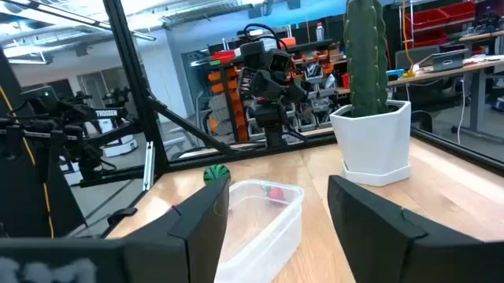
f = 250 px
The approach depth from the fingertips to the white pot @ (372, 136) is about 0.320 metres.
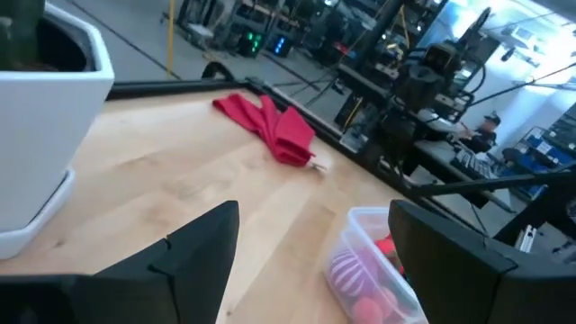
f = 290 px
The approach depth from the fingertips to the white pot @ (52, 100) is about 0.054 metres.
